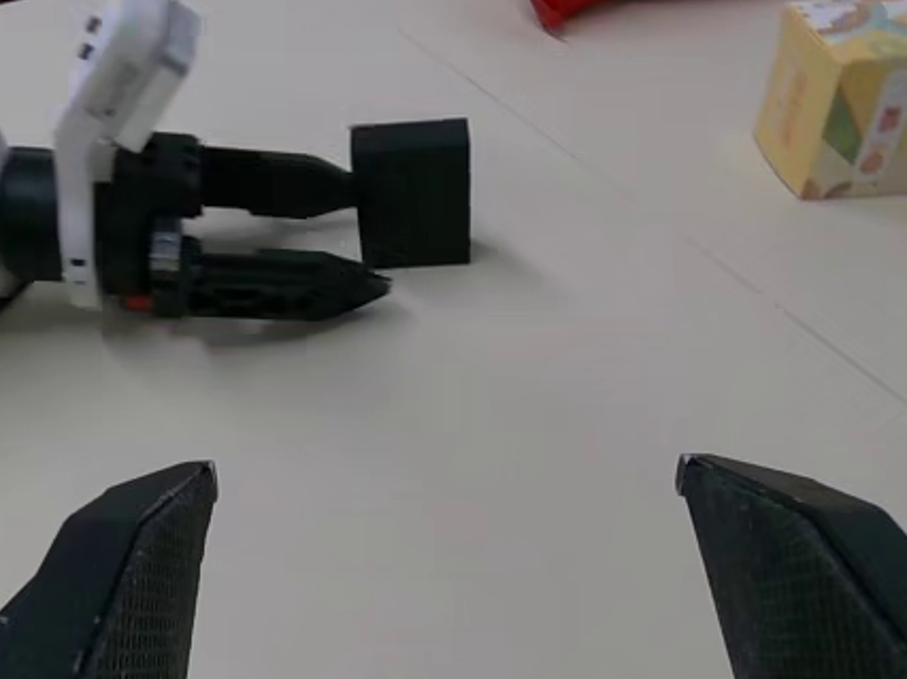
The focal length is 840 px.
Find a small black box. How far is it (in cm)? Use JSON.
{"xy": [409, 167], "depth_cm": 30.8}
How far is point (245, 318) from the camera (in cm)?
30.4
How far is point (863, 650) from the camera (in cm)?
6.6
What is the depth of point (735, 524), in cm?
9.0
